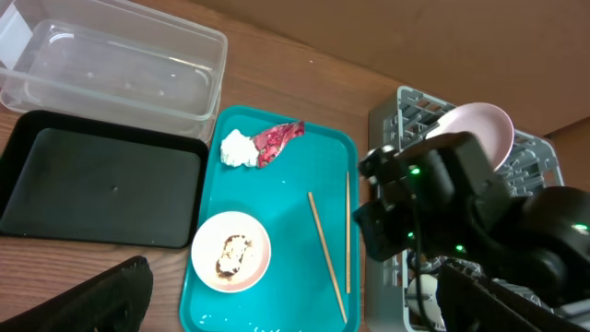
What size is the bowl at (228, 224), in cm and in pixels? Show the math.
Actual size: about 12.3 cm
Edge pixels: (230, 211), (230, 292)
Size in pixels = 292 - 211 = 81 px
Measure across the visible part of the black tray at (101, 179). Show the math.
Actual size: about 18.4 cm
Edge pixels: (97, 241), (106, 123)
Size in pixels = sqrt((106 - 97)^2 + (241 - 123)^2) = 118 px
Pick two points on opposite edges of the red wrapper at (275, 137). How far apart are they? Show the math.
Actual size: about 4.3 cm
Edge pixels: (269, 129), (283, 147)
Size in pixels = sqrt((283 - 269)^2 + (147 - 129)^2) = 23 px
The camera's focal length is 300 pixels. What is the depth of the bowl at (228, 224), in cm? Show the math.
Distance = focal length * actual size / size in pixels = 300 * 12.3 / 81 = 45.6 cm
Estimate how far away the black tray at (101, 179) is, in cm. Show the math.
Distance = focal length * actual size / size in pixels = 300 * 18.4 / 118 = 46.8 cm
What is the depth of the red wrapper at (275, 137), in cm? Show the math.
Distance = focal length * actual size / size in pixels = 300 * 4.3 / 23 = 56.1 cm
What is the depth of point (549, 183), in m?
0.750
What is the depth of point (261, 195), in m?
0.554
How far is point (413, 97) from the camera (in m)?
0.668
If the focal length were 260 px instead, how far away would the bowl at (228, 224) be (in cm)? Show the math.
Distance = focal length * actual size / size in pixels = 260 * 12.3 / 81 = 39.5 cm
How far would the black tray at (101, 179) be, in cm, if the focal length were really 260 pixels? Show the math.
Distance = focal length * actual size / size in pixels = 260 * 18.4 / 118 = 40.5 cm
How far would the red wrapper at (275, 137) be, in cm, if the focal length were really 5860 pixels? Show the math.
Distance = focal length * actual size / size in pixels = 5860 * 4.3 / 23 = 1095.6 cm
